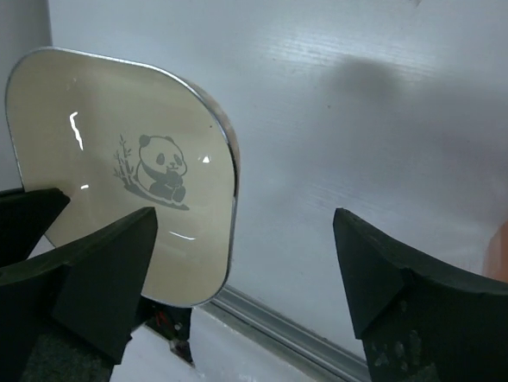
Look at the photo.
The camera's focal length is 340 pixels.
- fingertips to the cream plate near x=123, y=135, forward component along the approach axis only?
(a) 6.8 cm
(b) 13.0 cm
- a
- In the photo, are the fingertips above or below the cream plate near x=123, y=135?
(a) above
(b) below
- b
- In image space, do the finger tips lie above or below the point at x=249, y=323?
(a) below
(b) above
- b
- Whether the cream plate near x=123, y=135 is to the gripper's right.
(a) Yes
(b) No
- b
